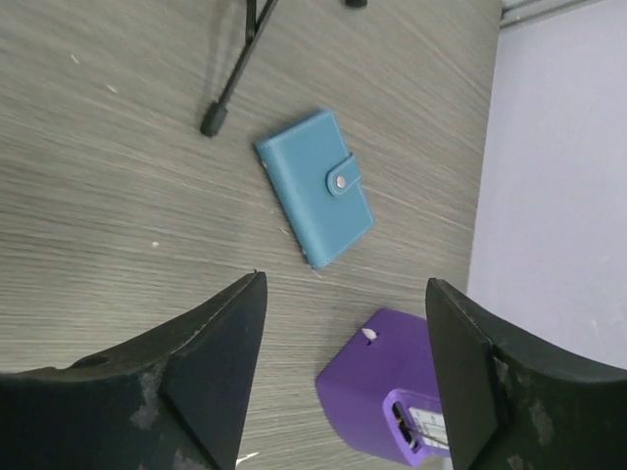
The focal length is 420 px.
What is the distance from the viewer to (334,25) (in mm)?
359

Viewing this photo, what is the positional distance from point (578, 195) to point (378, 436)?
1.159 ft

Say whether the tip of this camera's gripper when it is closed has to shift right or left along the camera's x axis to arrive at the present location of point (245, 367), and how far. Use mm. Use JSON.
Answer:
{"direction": "left", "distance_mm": 29}

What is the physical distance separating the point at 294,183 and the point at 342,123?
89 mm

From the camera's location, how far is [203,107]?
28.5 centimetres

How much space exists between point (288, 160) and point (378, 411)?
197mm

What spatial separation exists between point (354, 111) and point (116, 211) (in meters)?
0.22

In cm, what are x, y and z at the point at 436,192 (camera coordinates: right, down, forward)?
(13.7, -4.7, 46.0)

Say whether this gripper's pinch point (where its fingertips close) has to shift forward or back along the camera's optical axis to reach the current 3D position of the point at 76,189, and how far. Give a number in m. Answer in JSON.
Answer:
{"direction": "forward", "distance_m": 0.090}

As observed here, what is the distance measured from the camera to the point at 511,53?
22.14 inches

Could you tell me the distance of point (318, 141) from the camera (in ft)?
1.06

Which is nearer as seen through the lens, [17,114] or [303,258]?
[17,114]

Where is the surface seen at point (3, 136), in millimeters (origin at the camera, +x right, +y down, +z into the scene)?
(-151, -48, 219)

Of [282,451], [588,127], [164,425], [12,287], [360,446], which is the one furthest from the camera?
[588,127]

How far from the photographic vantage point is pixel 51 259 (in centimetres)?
23.2

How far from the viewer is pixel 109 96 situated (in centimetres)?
24.9

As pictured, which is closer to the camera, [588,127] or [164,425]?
[164,425]

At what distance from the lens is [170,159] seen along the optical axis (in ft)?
0.89

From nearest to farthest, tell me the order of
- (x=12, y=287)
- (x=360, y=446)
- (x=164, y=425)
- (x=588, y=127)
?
(x=164, y=425), (x=12, y=287), (x=360, y=446), (x=588, y=127)

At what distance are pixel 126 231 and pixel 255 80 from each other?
0.14 meters

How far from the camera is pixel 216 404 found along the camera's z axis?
0.10 metres

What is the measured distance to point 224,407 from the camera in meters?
0.10

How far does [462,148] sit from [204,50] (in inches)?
12.85

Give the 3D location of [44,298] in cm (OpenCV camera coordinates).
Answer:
(-13.9, 3.3, 23.1)

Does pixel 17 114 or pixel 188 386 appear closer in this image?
pixel 188 386

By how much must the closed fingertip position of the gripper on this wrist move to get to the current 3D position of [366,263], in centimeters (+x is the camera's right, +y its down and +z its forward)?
(4.0, 0.9, 23.8)

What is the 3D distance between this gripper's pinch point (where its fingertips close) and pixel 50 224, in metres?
0.17
